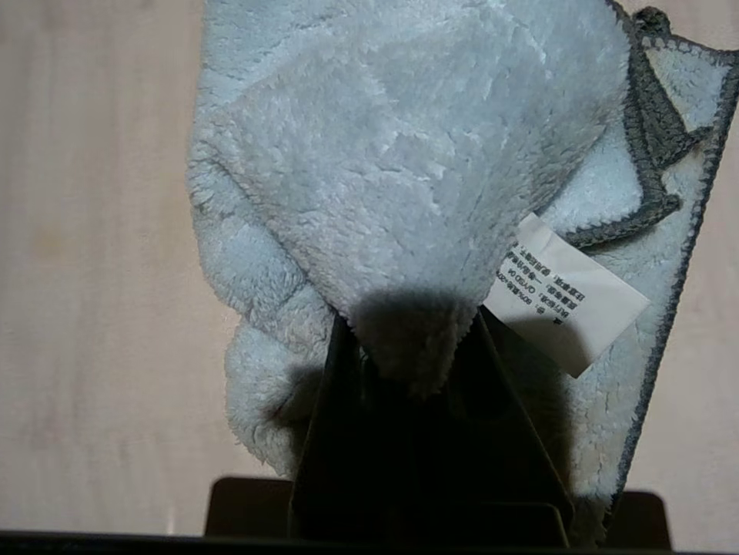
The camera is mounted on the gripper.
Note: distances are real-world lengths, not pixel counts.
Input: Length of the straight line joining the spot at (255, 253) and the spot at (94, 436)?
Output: Best guess: 0.069m.
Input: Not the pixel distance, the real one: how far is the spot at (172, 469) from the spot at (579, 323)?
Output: About 0.108m.
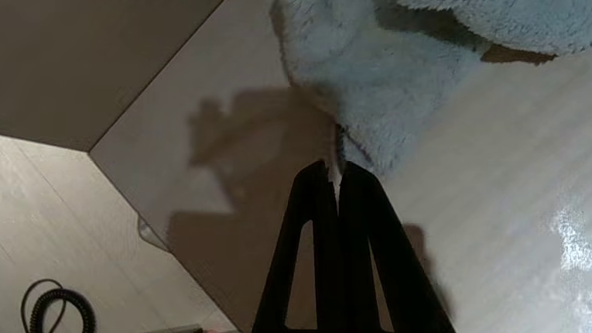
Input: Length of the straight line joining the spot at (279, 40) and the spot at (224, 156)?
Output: Best guess: 0.064m.
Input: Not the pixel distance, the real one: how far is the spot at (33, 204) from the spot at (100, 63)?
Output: About 1.018m.
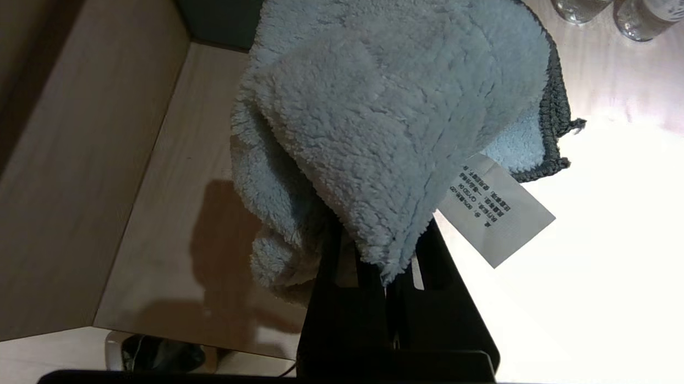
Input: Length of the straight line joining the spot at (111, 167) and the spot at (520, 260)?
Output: Best guess: 0.403m.
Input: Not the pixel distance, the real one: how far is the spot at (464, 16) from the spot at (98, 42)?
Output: About 0.277m.
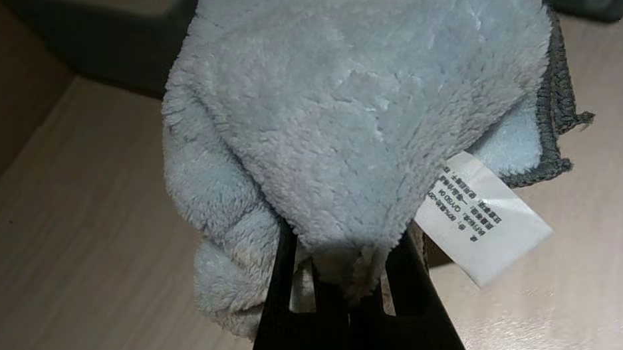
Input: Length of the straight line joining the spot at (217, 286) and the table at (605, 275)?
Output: Best guess: 0.187m.
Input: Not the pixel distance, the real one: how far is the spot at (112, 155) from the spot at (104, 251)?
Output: About 0.073m.
